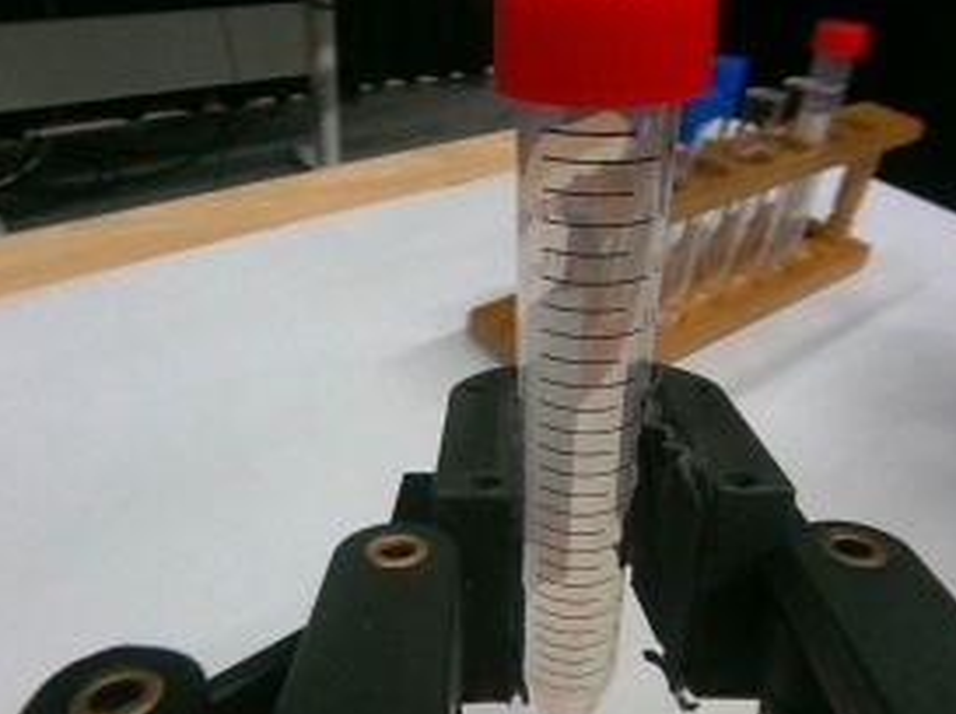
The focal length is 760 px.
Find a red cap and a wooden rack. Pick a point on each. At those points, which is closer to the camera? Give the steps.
Red cap: pixel (604, 47), depth ~ 6.5 cm
Wooden rack: pixel (747, 166), depth ~ 31.6 cm
Depths: 6.5 < 31.6
Closer: red cap
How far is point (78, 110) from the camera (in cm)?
188.8
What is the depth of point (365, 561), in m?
0.07
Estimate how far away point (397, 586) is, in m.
0.07
